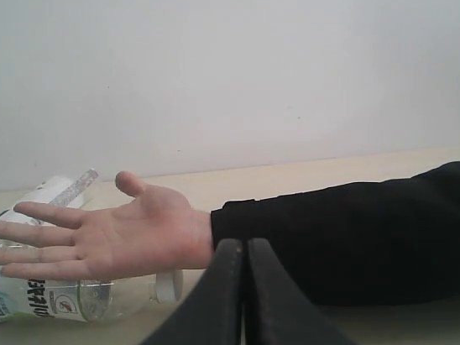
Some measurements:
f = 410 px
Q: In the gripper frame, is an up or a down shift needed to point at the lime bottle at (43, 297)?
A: In the end effector's frame, pointing straight at the lime bottle at (43, 297) requires the gripper to move down.
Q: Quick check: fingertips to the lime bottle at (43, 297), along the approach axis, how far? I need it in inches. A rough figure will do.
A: Along the gripper's pointing direction, the lime bottle at (43, 297) lies ahead of the fingertips by 8in.
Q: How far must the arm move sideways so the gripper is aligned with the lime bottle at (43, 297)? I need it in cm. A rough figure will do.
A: With respect to the gripper tips, the lateral displacement of the lime bottle at (43, 297) is 18cm left.
